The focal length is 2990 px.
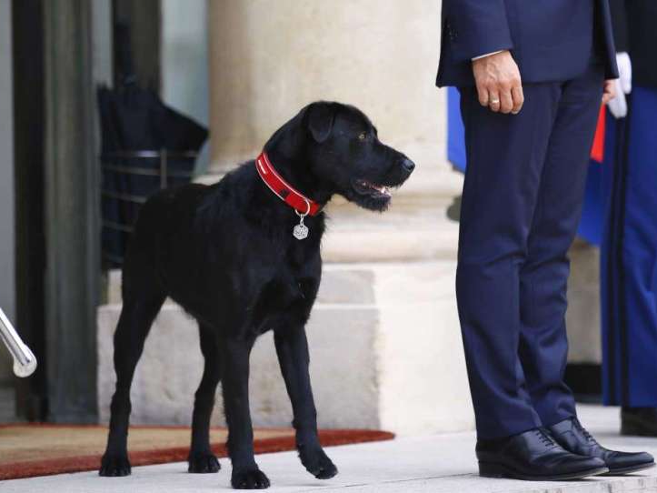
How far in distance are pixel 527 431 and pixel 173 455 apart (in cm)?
200

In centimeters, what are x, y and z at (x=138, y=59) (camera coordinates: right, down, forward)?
(-90, -88, 1411)

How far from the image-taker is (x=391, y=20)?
1155 centimetres

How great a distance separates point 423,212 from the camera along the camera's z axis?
38.6 feet

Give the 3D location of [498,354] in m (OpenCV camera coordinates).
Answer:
(0.43, 0.27, 7.60)

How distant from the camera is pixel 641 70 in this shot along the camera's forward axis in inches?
393

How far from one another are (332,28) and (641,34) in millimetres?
1810

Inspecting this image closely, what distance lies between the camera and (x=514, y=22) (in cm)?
756

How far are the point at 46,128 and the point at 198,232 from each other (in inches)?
200

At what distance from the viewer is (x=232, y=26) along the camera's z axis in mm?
11975

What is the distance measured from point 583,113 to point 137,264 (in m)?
1.57

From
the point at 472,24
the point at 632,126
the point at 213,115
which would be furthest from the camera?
the point at 213,115

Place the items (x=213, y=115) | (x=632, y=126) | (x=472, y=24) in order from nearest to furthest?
(x=472, y=24) < (x=632, y=126) < (x=213, y=115)

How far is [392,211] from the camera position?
11.7m

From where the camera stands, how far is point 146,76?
1413 cm

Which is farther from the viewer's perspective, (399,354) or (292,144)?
(399,354)

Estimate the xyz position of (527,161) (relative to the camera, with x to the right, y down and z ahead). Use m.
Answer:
(0.50, -0.22, 7.57)

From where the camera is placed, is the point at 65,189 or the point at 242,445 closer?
the point at 242,445

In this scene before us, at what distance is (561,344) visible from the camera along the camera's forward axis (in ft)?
26.1

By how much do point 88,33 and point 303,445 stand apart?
18.5ft

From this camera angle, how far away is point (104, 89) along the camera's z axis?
13.6m

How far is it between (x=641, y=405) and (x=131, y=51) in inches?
181

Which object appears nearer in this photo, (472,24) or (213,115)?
(472,24)
